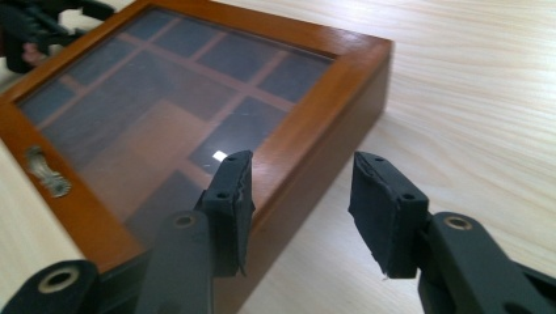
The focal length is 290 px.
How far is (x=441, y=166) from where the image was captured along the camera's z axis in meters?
0.19

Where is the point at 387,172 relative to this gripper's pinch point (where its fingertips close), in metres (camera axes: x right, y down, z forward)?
(0.024, -0.002, -0.028)

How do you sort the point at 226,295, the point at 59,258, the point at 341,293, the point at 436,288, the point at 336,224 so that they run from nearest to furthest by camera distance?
the point at 436,288, the point at 226,295, the point at 341,293, the point at 336,224, the point at 59,258

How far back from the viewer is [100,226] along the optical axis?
0.478ft

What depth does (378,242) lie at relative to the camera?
8.2 cm

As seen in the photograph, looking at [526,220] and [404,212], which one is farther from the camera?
[526,220]

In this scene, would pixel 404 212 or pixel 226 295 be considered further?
pixel 226 295

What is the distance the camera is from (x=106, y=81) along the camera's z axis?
0.758 ft

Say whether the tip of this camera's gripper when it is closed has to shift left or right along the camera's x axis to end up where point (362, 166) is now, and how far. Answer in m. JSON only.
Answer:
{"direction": "right", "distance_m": 0.019}

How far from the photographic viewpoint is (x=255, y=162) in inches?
5.77

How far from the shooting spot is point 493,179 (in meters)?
0.18

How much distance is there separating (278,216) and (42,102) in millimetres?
222

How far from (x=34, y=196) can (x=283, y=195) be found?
24.4 centimetres

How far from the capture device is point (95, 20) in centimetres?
42.0

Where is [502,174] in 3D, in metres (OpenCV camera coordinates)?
(0.142, 0.011, 0.178)

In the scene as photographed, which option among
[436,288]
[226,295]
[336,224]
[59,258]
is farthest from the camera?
[59,258]

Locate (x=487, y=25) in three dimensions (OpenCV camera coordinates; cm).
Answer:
(18.5, -11.6, 24.9)

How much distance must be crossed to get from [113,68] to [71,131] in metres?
0.07

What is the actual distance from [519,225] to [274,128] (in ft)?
0.49

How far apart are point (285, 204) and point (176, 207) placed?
0.06 m

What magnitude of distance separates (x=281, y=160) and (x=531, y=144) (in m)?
0.17

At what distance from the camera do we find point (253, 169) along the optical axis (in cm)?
14.4

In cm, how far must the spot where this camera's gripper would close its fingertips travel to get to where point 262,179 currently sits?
3.3

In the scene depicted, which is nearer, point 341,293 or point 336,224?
point 341,293

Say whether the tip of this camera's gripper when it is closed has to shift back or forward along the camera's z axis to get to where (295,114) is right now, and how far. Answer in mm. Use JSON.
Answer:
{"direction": "forward", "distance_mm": 48}

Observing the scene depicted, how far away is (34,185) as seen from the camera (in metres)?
0.17

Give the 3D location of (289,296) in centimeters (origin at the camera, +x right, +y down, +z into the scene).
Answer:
(0.7, 8.1, 16.4)
